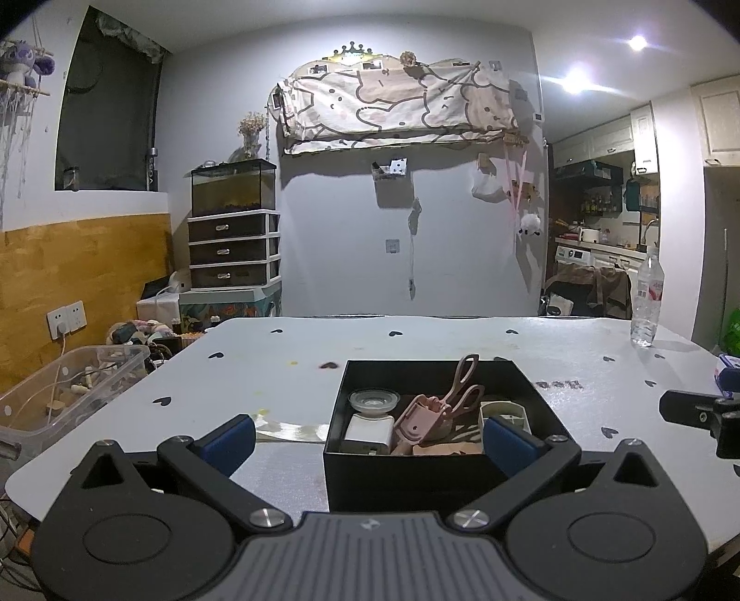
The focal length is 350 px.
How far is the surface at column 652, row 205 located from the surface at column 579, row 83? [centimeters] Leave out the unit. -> 92.3
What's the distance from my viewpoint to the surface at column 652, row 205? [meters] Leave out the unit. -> 1.582
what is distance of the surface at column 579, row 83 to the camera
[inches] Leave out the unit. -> 55.6
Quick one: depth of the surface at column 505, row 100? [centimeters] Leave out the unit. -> 106.8
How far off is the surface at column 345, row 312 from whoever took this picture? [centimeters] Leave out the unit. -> 144.5
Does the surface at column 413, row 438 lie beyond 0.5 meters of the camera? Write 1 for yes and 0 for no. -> 0
